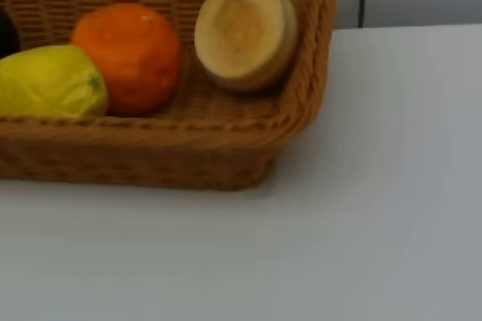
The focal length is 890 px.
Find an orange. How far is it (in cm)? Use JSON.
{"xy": [130, 41], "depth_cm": 56.6}
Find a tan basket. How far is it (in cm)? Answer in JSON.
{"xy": [215, 139], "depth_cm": 49.6}
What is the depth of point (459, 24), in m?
0.690
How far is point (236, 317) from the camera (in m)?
0.487
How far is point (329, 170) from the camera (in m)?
0.562
